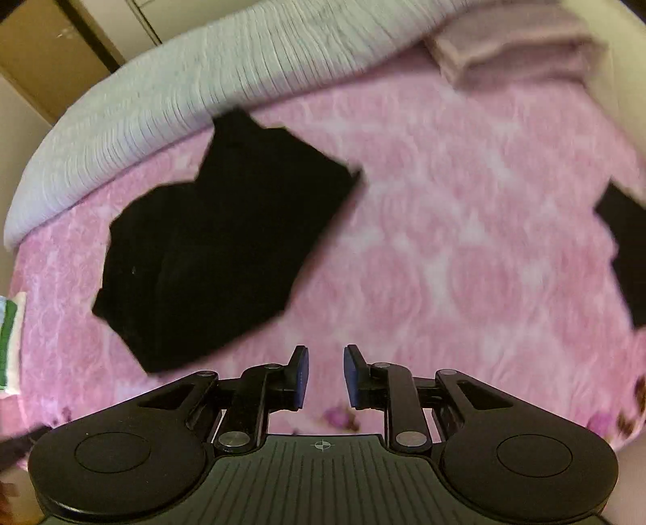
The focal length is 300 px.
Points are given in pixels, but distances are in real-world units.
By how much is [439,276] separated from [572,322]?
0.748 ft

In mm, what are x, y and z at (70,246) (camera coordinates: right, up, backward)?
(-722, 75, -642)

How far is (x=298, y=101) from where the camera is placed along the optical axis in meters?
0.595

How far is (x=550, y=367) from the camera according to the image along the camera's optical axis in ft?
1.001

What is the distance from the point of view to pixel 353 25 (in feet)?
1.652

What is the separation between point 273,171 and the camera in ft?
1.702

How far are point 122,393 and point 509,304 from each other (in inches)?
26.34

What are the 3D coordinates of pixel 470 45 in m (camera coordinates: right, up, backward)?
(0.318, 0.480, -0.432)

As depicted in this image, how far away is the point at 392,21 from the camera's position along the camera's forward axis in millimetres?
455

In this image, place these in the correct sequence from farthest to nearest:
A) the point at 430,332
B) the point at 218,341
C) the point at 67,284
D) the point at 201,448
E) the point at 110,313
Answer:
1. the point at 67,284
2. the point at 110,313
3. the point at 218,341
4. the point at 430,332
5. the point at 201,448

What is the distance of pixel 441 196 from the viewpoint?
1.457ft

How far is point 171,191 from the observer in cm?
56.9

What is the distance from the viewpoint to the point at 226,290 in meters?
0.460

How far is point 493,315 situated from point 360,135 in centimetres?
39.4

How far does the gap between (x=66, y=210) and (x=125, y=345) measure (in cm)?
63.4

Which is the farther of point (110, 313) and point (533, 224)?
point (110, 313)

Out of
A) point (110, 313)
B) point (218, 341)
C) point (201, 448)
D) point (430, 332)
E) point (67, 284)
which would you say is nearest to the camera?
point (201, 448)

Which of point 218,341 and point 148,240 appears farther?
point 148,240

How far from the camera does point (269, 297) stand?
0.439 meters

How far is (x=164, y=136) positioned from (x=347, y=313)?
615 mm

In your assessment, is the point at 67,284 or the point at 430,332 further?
the point at 67,284

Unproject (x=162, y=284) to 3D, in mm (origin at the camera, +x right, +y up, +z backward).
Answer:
(-284, -21, -489)

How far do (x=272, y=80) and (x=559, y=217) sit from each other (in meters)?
0.630
